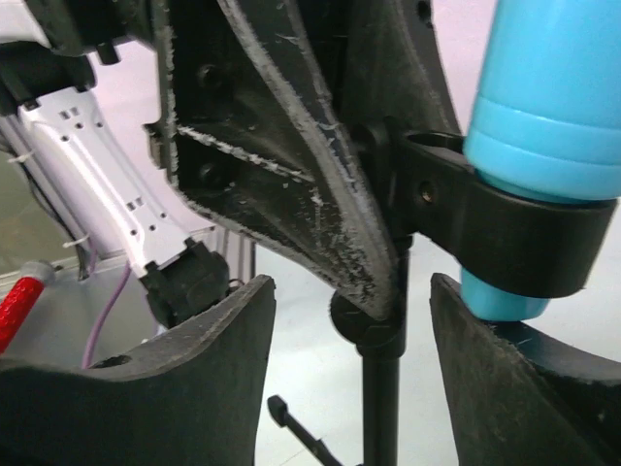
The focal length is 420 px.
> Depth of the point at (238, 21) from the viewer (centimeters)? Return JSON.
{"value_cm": 9.5}
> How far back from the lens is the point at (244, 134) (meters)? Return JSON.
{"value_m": 0.121}
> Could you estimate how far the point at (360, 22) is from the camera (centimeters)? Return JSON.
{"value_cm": 13.2}
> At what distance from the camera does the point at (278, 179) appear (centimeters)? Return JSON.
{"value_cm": 11.4}
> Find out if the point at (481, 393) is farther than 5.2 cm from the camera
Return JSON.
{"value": true}
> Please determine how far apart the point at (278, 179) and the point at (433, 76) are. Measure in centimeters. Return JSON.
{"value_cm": 5.6}
